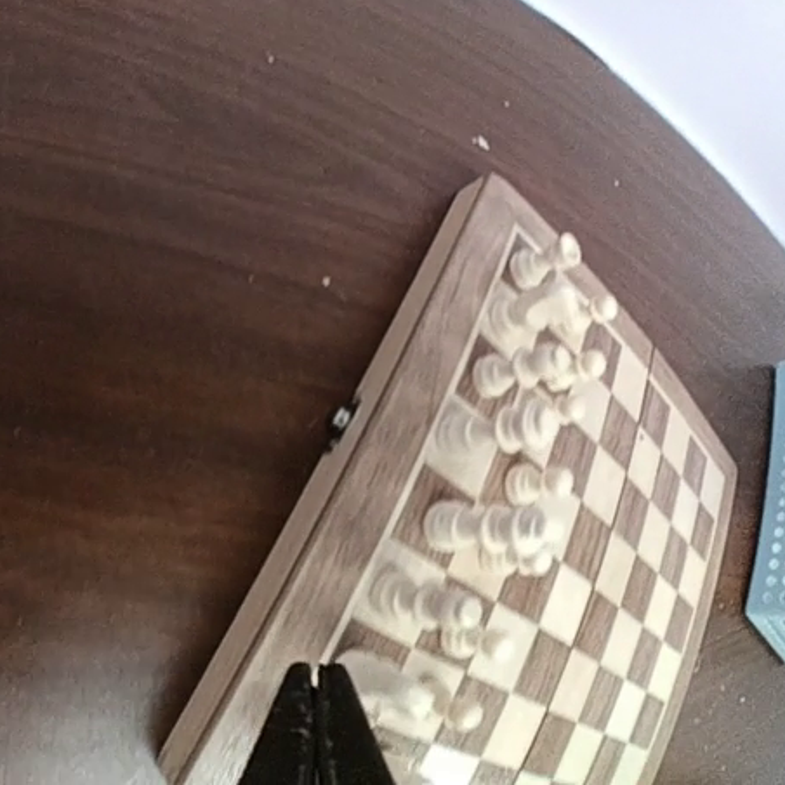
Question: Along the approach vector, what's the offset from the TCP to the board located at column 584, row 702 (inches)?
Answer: I'd say 3.4 in.

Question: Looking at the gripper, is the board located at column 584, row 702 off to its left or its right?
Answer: The board located at column 584, row 702? right.

